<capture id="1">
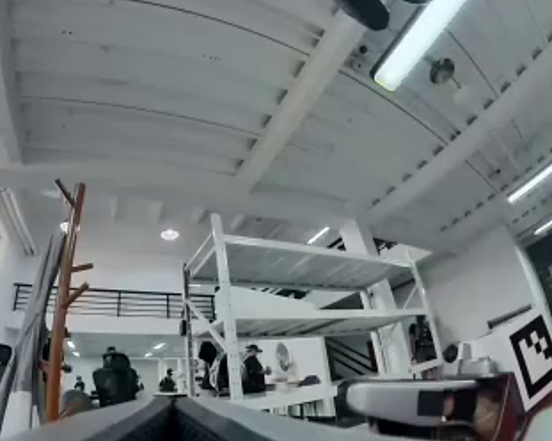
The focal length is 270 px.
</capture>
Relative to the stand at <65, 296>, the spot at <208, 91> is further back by 1.3 m.
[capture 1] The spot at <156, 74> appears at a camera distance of 1.6 m.
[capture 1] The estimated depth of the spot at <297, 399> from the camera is 1.1 m.
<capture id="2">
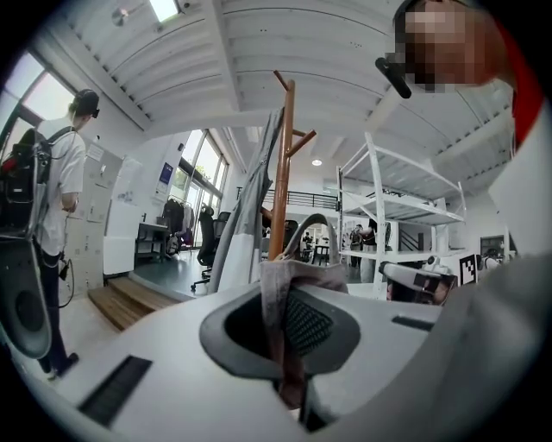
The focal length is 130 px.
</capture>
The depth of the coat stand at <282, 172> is 0.3 m.
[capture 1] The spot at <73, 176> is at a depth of 1.7 m.
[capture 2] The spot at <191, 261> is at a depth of 2.6 m.
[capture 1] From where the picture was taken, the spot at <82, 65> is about 1.3 m away.
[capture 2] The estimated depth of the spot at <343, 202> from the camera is 1.3 m.
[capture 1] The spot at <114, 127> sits 1.7 m from the camera.
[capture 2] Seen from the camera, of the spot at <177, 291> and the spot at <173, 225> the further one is the spot at <173, 225>.
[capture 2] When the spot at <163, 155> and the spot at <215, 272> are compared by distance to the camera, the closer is the spot at <215, 272>.
